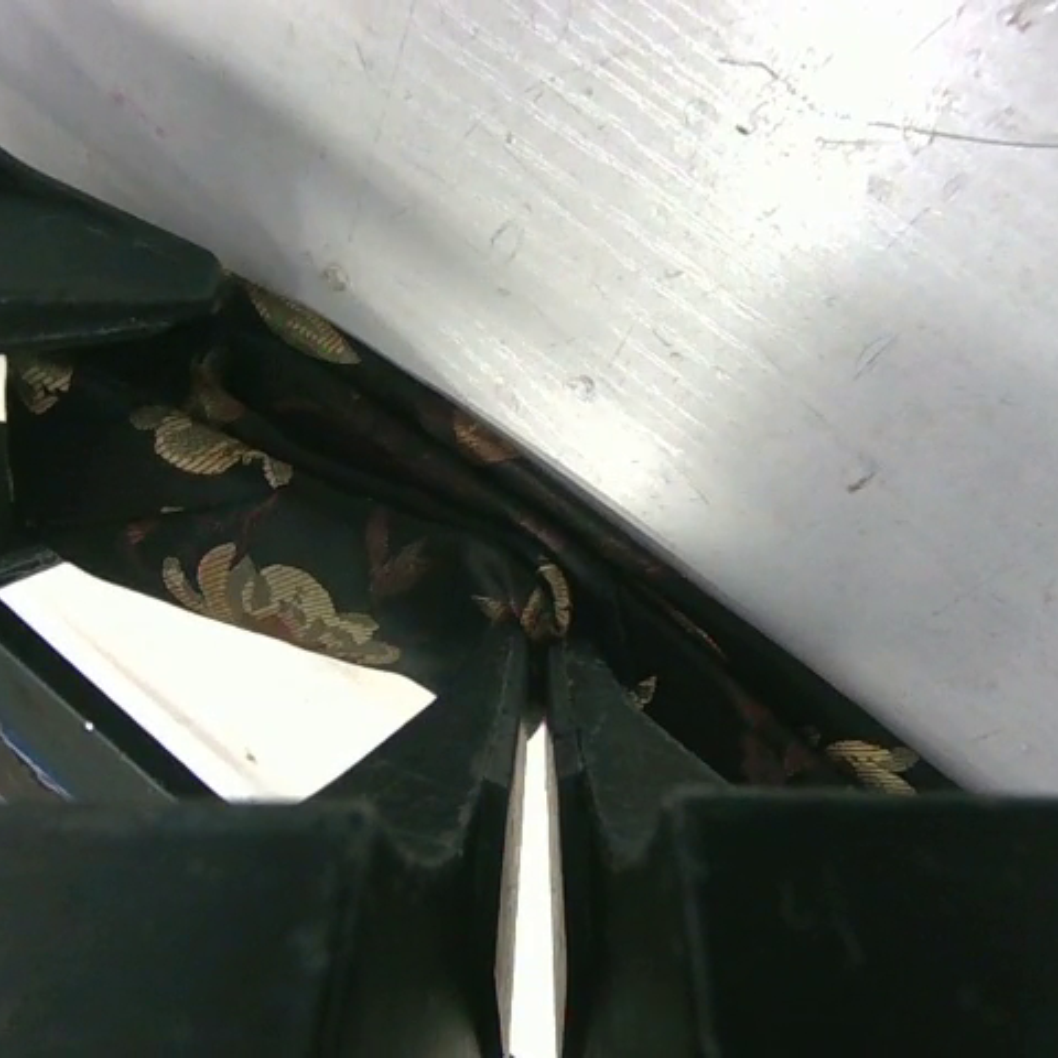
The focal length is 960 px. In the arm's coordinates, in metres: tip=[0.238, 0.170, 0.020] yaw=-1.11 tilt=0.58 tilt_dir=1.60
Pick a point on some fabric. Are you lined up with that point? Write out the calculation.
Fabric: pixel (258, 479)
Spot straight below the gripper: (565, 608)
Error right in the image ~ -0.044 m
Error up in the image ~ 0.021 m
Image right, in the arm's axes = (cos(yaw), sin(yaw)) = (cos(-1.11), sin(-1.11)) = (0.445, -0.896)
Image up, in the arm's axes = (-sin(yaw), cos(yaw)) = (0.896, 0.445)
Move = error right * image right + error up * image up = -0.044 * (0.445, -0.896) + 0.021 * (0.896, 0.445) = (-0.001, 0.049) m
Target = tip + move = (0.238, 0.170) + (-0.001, 0.049) = (0.237, 0.219) m
Length of the move = sqrt((-0.001)**2 + 0.049**2) = 0.049 m
Lined up (within 0.02 m)? 0.049 >= 0.02, so no
